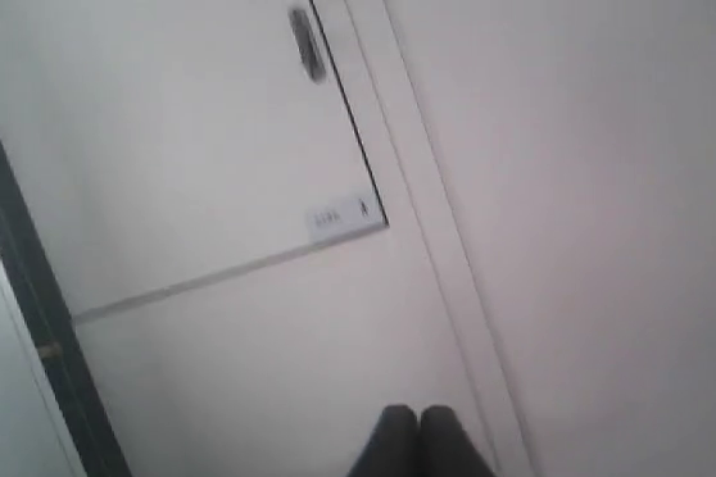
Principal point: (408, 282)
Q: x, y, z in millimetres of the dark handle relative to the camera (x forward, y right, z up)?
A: (965, -164, 390)
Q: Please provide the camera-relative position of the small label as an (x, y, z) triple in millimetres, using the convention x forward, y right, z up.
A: (1011, -87, 108)
